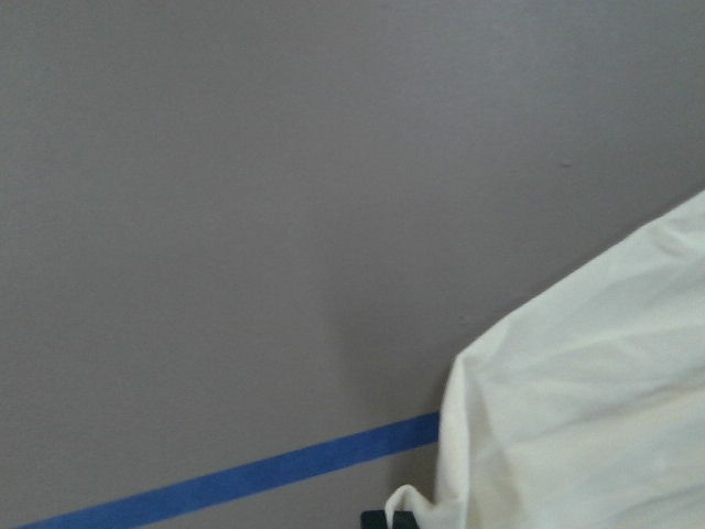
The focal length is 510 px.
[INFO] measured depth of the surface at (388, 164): 21 cm
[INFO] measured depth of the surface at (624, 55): 22 cm
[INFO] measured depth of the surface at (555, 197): 21 cm
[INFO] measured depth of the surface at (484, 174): 21 cm
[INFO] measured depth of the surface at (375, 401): 19 cm
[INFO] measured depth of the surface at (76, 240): 19 cm
